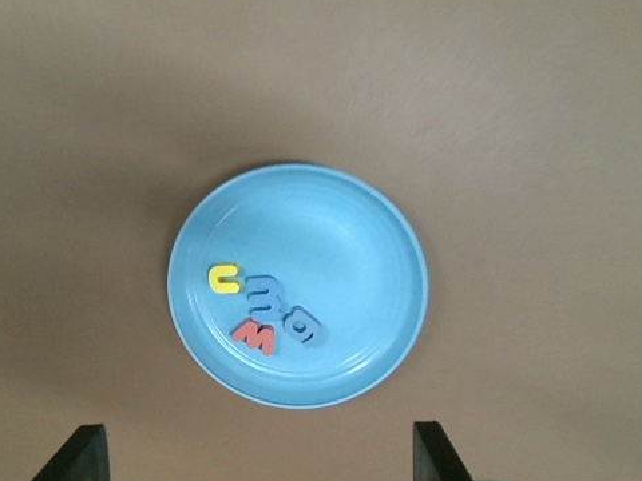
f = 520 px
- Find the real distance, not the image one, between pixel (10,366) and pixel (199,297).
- 18.9 cm
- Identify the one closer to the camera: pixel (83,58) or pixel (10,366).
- Pixel (83,58)
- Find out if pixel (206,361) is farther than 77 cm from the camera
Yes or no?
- No
